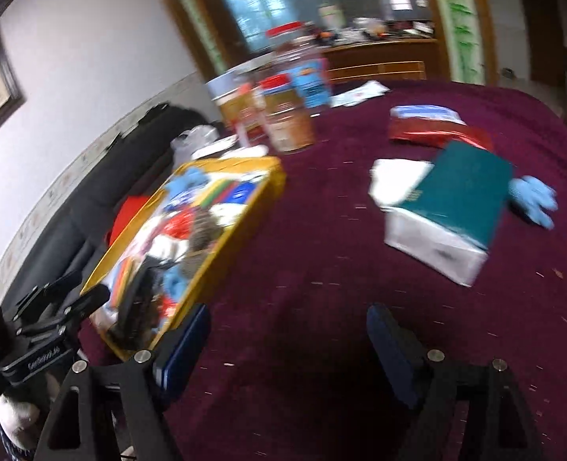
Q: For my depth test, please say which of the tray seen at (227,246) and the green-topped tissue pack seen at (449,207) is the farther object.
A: The tray
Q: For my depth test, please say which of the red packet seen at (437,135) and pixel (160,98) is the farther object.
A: Pixel (160,98)
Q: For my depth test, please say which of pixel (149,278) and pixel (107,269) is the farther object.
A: Pixel (107,269)
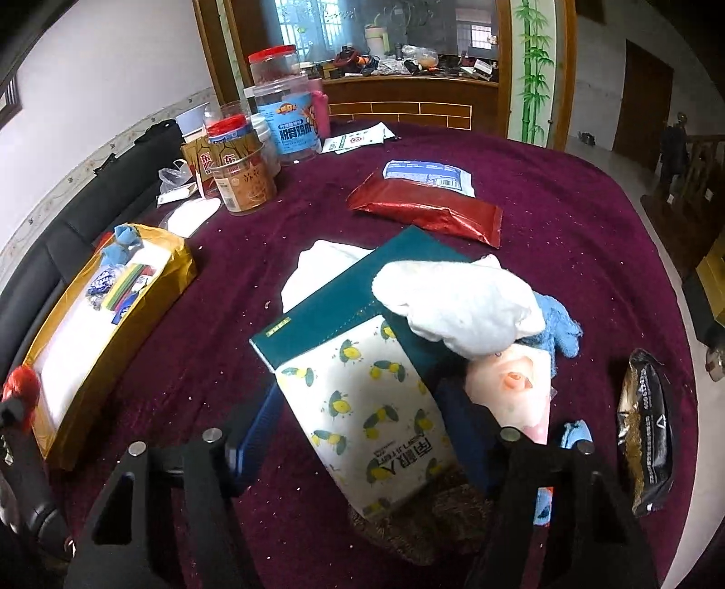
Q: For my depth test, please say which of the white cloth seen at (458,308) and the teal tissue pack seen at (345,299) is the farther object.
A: The teal tissue pack
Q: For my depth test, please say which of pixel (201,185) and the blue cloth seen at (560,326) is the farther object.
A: Pixel (201,185)
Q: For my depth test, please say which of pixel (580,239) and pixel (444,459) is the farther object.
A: Pixel (580,239)
